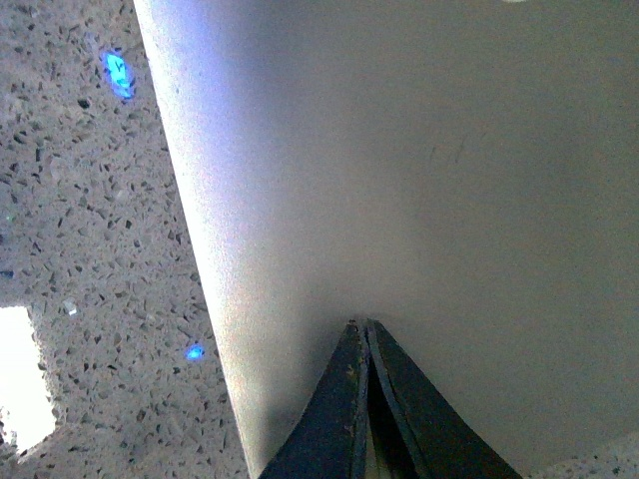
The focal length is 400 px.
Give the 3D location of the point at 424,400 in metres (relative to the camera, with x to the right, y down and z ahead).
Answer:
(0.019, 0.028, 0.071)

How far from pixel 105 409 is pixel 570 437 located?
0.426ft

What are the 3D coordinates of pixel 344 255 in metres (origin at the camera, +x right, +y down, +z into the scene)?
(0.006, 0.003, 0.102)

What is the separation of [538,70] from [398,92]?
45 mm

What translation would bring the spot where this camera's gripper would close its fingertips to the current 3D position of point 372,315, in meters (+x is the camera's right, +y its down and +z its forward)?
(0.006, -0.004, 0.003)

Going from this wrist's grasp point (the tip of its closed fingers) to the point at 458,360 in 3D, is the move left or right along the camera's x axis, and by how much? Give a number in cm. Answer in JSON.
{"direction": "right", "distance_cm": 3.0}

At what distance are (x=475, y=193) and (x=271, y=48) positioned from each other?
66 mm

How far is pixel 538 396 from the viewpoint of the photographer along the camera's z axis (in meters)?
0.11

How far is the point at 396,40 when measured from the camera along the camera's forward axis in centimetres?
10.5

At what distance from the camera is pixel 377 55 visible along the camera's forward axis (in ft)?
0.34

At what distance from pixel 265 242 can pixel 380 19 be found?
6.6 cm

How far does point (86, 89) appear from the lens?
100 mm

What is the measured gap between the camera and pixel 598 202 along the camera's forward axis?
11.9 centimetres

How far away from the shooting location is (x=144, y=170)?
0.334 ft

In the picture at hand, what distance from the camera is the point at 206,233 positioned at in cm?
9.8

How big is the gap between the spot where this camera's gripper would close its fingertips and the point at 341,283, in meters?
0.01

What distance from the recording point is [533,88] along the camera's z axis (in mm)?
114

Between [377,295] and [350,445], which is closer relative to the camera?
[350,445]

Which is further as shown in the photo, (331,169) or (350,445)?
(331,169)

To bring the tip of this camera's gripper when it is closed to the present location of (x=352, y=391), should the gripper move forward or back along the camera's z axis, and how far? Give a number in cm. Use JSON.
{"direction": "back", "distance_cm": 2.8}

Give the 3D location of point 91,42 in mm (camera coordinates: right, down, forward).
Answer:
(-58, -52, 101)

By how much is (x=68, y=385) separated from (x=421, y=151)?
109 millimetres

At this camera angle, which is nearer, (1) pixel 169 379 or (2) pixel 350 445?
(2) pixel 350 445

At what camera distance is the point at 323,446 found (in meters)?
0.06

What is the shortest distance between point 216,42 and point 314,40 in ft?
0.08
